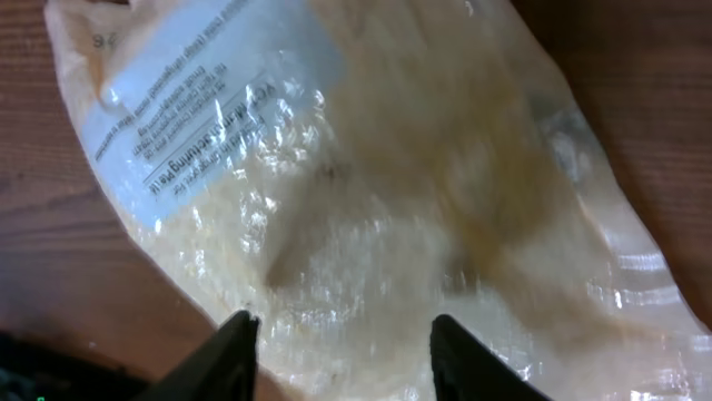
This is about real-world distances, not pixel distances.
### If I drew a straight line from point column 33, row 137 to point column 566, row 214, how long would it be? Tell me briefly.
Around 231 mm, point to point.

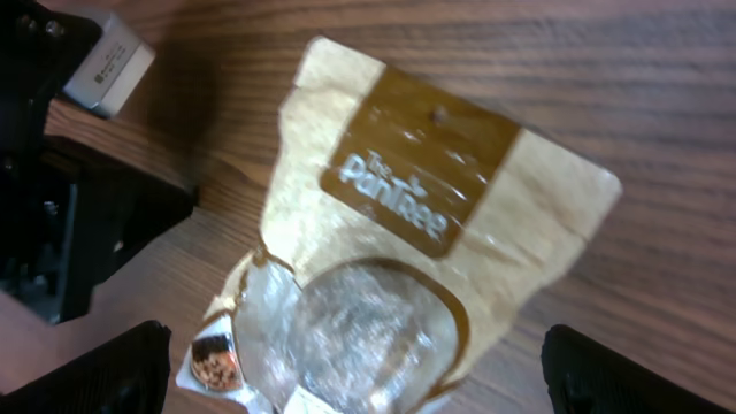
### If I drew a straight line from point column 194, row 151 to point column 562, row 67, how long would it be? Tell me briefly.
Around 218 mm, point to point.

